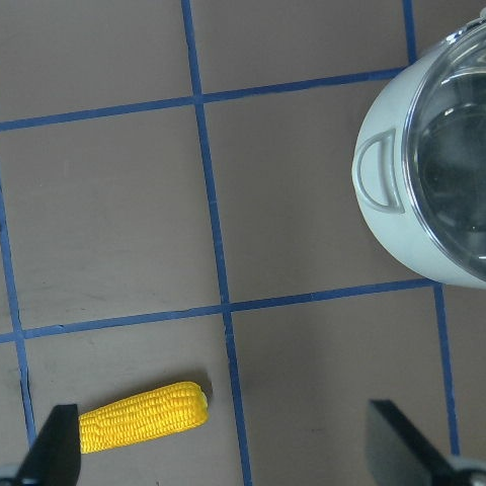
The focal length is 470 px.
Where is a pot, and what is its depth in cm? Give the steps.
Location: (392, 224)
Edges: (427, 52), (427, 277)
Size in the image = 277 - 52 = 225 px
Real size ≈ 21.7 cm
Depth = focal length * real size / size in the image = 470 * 21.7 / 225 = 45.3 cm
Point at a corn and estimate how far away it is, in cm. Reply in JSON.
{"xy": [144, 417], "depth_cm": 49.4}
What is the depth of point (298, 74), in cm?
52.8
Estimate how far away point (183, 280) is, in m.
0.535
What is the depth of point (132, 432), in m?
0.495
